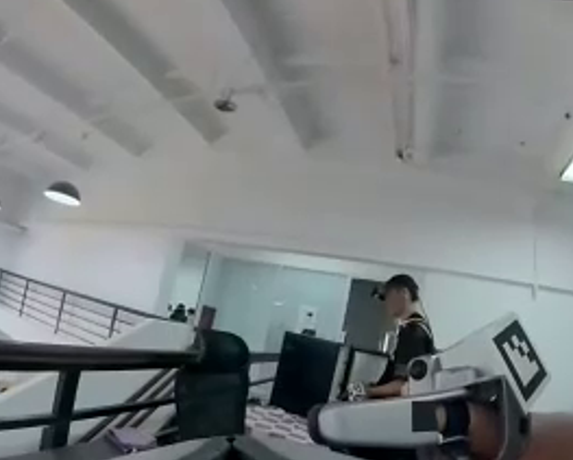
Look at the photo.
> Estimate depth: the point at (471, 168).
3.70 m
> Any idea how far the point at (500, 301) is from the point at (452, 131)?
1.86 m
> Estimate the distance that separates the point at (321, 25) and the point at (528, 389).
3.18 m
> depth from camera for the point at (500, 301)
3.22 m
> How far does the point at (467, 240) sit from the point at (441, 171)?
0.87 m
> Measured from the camera, is the point at (321, 25) farther than the point at (528, 389)? (yes/no)
yes
> Looking at this photo, what's the depth of the point at (441, 171)?
3.81 m
